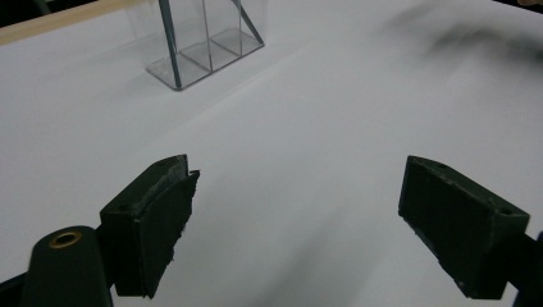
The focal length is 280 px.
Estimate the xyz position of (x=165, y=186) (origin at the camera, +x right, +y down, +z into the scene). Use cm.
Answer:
(-3.1, 1.0, 8.2)

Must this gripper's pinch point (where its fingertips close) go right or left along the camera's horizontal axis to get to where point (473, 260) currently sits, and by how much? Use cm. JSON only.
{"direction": "right", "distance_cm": 4.0}

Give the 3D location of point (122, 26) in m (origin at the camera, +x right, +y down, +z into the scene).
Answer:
(-0.185, -0.158, 0.341)

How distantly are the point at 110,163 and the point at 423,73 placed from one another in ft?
1.050

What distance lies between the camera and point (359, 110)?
0.858 feet

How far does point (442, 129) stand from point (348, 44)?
0.154 metres

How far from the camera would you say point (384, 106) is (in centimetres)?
26.7

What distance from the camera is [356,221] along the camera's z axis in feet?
0.617

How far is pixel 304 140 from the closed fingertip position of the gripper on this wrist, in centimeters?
12.3

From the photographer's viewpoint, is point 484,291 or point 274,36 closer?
point 484,291

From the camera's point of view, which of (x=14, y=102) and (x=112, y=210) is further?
(x=14, y=102)

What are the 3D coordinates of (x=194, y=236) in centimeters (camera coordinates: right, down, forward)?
(-4.9, 5.2, 17.6)

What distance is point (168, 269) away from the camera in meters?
0.162

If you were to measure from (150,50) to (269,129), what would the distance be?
0.132 m

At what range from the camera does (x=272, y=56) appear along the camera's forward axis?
31.2cm

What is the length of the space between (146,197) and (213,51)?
22.7 centimetres

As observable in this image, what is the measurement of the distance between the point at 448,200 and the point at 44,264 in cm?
9.6

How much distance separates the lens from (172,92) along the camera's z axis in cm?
26.4

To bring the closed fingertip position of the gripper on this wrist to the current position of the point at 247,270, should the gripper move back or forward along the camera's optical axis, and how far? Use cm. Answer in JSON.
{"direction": "forward", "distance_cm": 5.0}

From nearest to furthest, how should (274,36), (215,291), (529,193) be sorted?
(215,291) < (529,193) < (274,36)

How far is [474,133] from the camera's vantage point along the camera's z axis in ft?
0.819

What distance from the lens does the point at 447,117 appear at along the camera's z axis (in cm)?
26.2

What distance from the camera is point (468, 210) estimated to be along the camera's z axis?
0.225ft

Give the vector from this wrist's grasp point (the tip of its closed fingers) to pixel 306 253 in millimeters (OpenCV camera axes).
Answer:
(12, 55, 59)

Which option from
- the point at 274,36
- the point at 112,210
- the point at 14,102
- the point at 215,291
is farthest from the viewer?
the point at 274,36

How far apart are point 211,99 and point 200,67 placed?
1.38 inches

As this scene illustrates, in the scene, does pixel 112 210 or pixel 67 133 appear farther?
pixel 67 133
